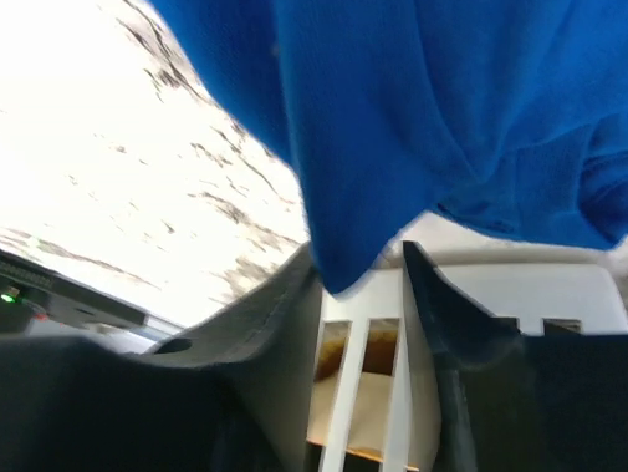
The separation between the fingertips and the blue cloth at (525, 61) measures 8 cm.
